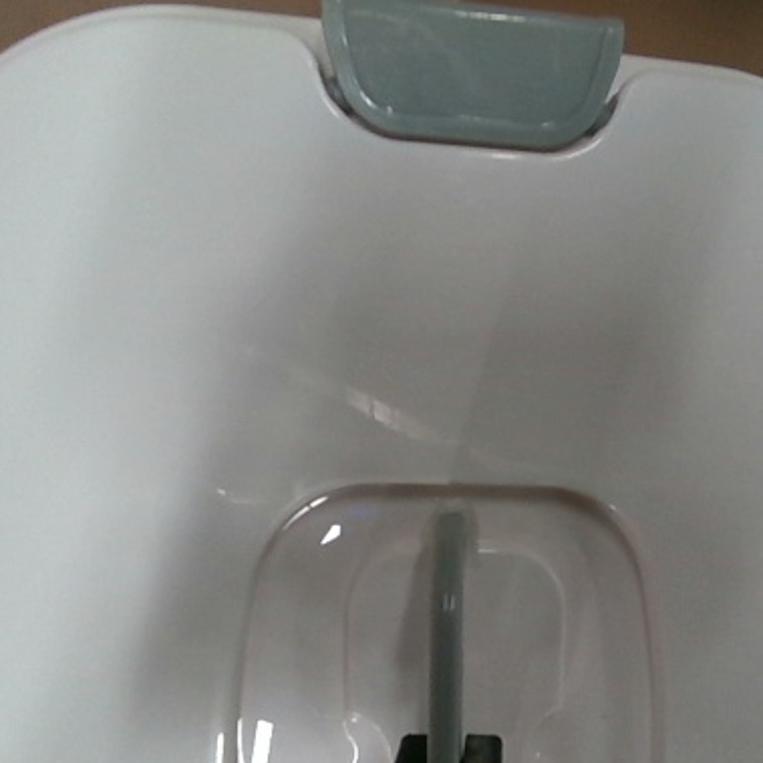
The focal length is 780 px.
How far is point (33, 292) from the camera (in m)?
0.17
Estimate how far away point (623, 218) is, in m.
0.18
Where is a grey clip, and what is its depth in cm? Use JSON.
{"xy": [453, 71], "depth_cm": 16.4}
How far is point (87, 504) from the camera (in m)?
0.18
